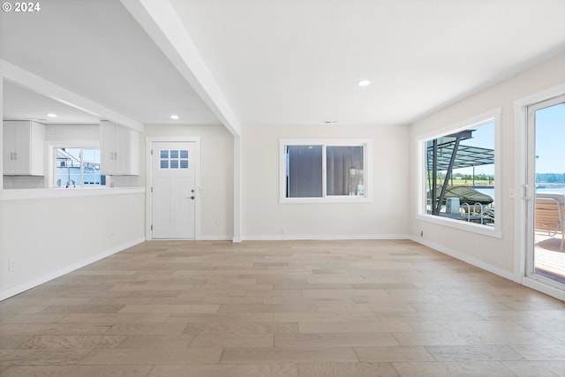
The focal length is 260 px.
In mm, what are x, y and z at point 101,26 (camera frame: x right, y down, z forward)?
(-1559, -1396, 2240)

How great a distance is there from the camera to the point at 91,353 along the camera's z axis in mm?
1865

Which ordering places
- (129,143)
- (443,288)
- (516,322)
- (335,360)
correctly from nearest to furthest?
(335,360) → (516,322) → (443,288) → (129,143)

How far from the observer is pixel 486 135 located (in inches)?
155

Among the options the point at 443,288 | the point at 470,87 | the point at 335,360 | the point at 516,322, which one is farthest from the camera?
the point at 470,87

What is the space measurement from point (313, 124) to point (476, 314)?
170 inches

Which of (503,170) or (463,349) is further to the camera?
(503,170)

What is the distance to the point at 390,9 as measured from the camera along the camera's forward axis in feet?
6.66

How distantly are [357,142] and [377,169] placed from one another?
0.74 meters

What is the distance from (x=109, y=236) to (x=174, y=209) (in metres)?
1.39

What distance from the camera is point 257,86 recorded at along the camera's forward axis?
11.7ft

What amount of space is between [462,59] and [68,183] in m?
7.83

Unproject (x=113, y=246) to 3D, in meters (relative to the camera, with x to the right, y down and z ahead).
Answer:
(-3.06, 1.05, 4.71)

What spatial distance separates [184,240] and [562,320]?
570 cm

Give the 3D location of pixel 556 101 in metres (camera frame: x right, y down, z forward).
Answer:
(2.97, -0.94, 2.83)

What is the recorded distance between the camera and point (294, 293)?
2.88 m

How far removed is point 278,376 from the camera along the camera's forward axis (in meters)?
1.64

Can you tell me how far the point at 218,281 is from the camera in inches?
128

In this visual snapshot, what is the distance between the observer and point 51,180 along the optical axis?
601cm

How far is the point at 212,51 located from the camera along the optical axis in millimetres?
2656

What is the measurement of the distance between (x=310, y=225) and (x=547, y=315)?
12.6ft

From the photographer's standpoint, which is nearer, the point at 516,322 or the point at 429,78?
the point at 516,322
